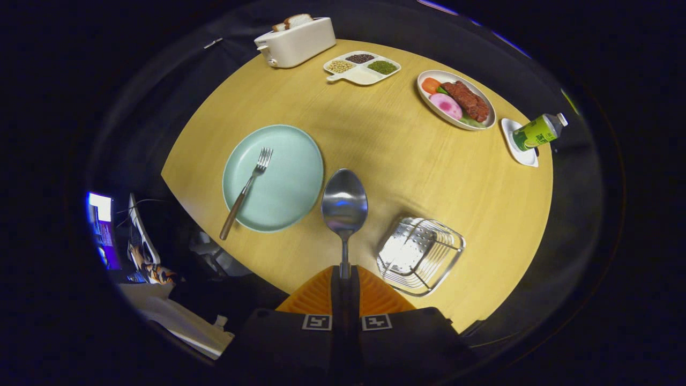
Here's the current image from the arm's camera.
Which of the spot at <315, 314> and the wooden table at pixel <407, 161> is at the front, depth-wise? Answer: the spot at <315, 314>
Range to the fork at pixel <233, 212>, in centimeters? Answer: about 25.9 centimeters
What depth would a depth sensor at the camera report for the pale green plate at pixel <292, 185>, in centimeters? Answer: about 28.4 centimeters
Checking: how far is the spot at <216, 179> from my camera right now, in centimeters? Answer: about 30.5 centimeters
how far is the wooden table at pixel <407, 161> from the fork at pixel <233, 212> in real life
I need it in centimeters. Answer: about 31.6 centimeters
